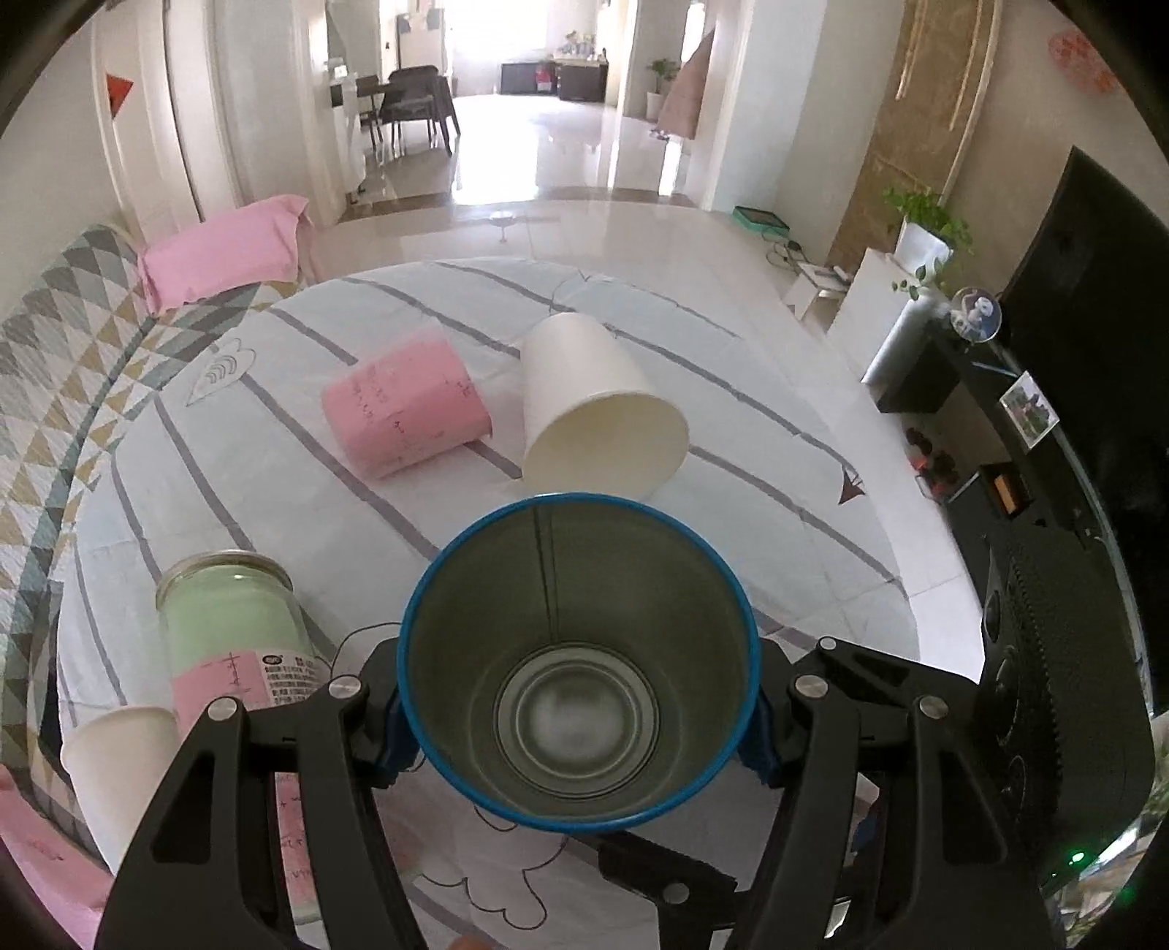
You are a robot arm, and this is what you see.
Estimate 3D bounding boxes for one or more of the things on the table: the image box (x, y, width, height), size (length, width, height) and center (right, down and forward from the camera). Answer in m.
- white paper cup: [522, 313, 167, 186]; [0.083, 0.068, 0.067]; [0.005, -0.036, 0.211] m
- pink paper packet: [322, 328, 169, 151]; [0.071, 0.041, 0.056]; [-0.084, -0.027, 0.201] m

